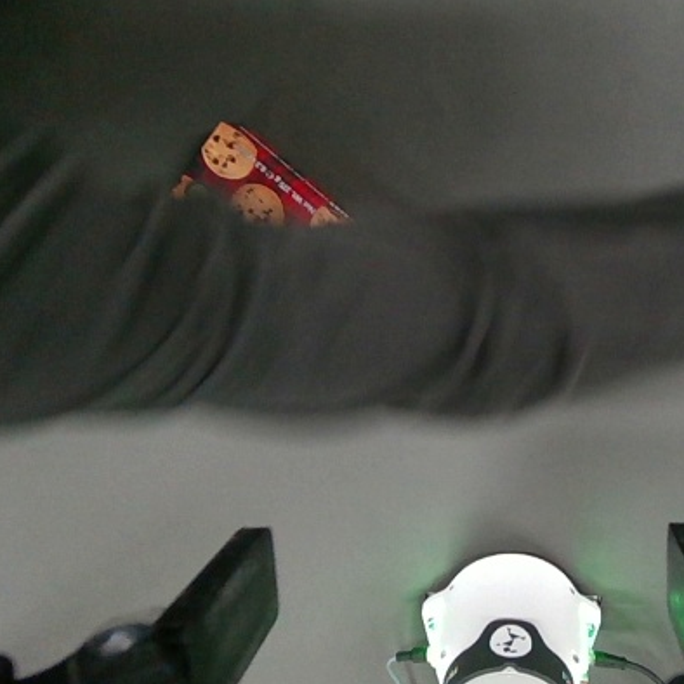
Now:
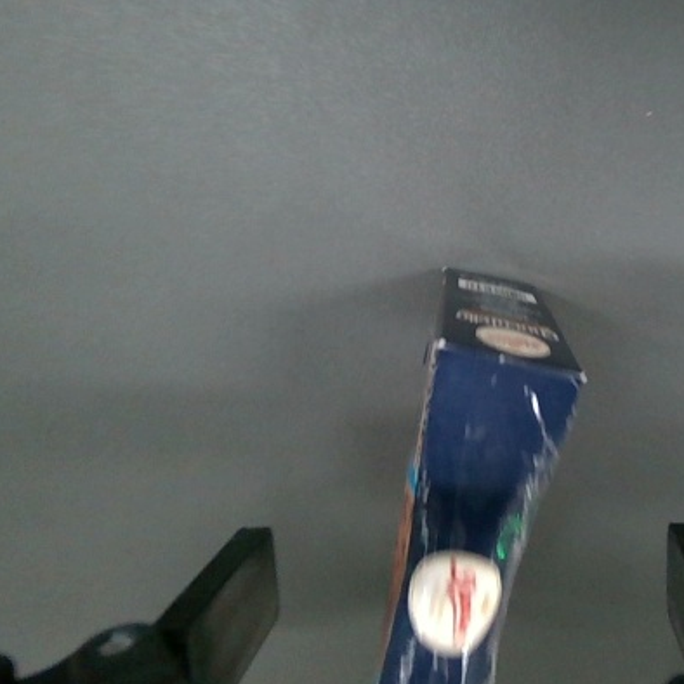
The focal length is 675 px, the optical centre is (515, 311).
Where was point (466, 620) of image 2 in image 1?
moved
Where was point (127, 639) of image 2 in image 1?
on the gripper
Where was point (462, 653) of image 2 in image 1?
moved
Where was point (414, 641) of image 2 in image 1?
moved
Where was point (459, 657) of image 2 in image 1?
moved
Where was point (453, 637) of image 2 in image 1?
moved
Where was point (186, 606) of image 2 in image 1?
on the gripper
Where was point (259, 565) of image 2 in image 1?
on the gripper
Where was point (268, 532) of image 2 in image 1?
on the gripper
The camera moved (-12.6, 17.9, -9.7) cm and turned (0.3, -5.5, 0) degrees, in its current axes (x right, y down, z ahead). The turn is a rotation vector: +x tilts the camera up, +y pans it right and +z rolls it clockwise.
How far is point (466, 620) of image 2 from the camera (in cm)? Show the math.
In image 1: it moved, so can't triangulate
Estimated depth ≈ 13.1 cm
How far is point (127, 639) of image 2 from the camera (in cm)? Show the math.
In image 1: it moves with the camera, so can't triangulate
Estimated depth ≈ 10.4 cm
